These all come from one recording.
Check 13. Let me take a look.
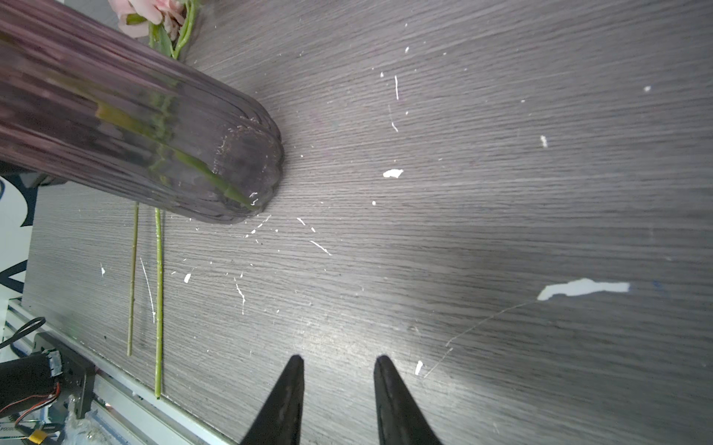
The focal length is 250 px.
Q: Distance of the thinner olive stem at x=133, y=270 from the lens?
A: roughly 30.8 centimetres
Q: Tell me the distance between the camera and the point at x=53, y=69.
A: roughly 11.7 centimetres
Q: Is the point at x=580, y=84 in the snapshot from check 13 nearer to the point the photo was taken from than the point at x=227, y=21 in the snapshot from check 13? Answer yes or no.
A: yes
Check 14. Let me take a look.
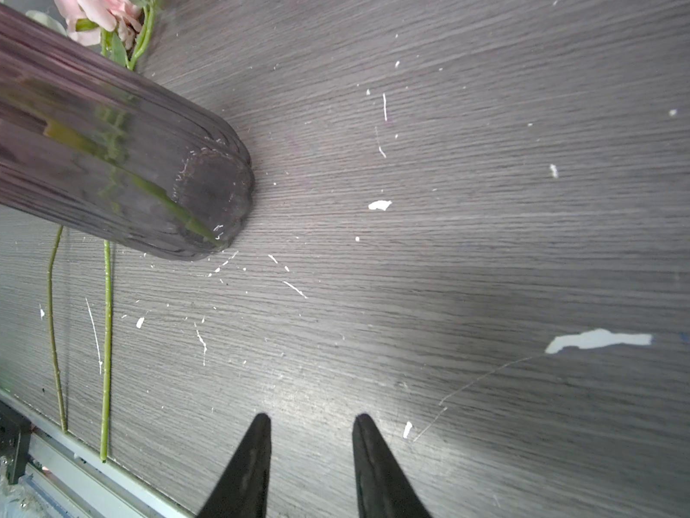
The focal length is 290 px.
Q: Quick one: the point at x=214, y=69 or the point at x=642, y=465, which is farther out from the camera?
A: the point at x=214, y=69
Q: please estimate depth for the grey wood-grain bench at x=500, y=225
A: roughly 15.1 centimetres
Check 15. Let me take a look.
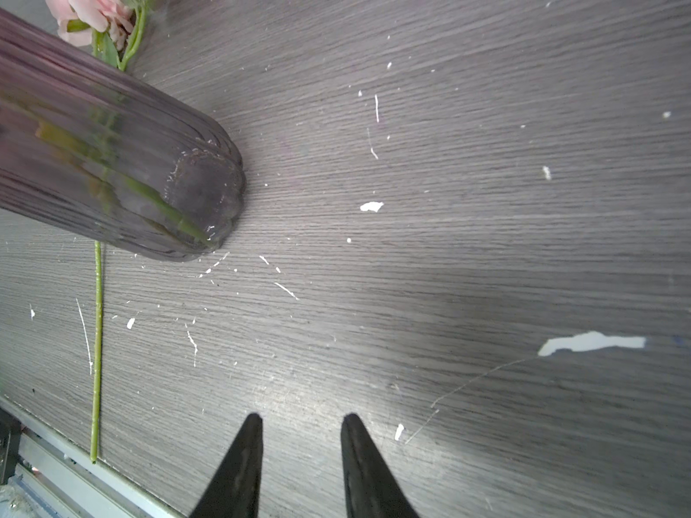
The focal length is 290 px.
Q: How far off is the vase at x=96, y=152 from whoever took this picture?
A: roughly 13.2 centimetres
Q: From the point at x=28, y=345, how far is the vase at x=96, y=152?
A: roughly 33.1 centimetres
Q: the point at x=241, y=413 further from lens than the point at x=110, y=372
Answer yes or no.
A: no
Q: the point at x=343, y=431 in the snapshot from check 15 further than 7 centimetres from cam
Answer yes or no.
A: yes
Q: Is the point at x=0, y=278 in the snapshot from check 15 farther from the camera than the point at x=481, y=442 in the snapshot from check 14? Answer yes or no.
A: yes
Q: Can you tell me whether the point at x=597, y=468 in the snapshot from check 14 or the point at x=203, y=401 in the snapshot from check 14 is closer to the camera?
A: the point at x=597, y=468 in the snapshot from check 14
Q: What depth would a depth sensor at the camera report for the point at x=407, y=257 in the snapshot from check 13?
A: roughly 15.9 centimetres
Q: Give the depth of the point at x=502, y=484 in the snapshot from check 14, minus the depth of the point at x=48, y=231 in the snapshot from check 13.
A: -32.2 centimetres
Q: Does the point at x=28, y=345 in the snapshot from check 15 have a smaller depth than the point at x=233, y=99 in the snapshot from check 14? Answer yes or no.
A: no
